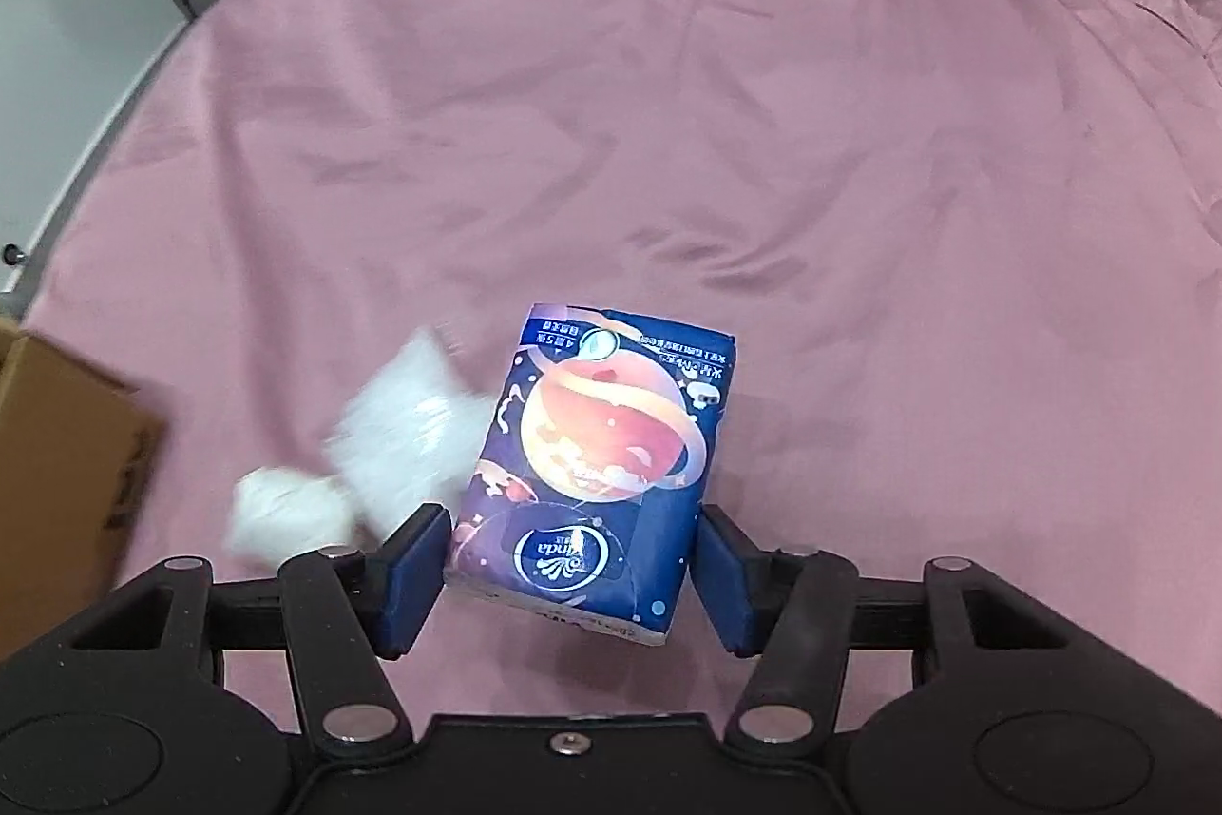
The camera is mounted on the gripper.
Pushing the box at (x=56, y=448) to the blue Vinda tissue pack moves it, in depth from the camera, closer
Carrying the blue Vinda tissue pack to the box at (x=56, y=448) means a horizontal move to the left in the frame.
